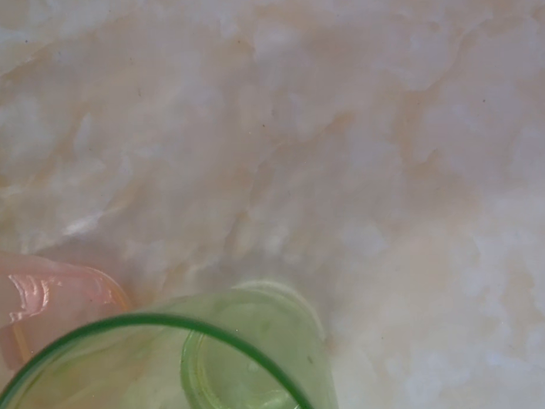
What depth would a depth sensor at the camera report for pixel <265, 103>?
Its depth is about 0.189 m.
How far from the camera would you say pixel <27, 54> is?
It's about 0.218 m away.
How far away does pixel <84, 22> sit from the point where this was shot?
I'd estimate 0.213 m.
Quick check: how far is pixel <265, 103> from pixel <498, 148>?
0.107 m
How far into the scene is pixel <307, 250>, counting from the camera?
I'd say 0.179 m.
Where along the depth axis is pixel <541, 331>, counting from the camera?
Roughly 0.152 m from the viewpoint.
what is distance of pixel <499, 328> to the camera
I'd say 0.156 m.
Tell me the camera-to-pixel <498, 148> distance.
Approximately 0.163 m.
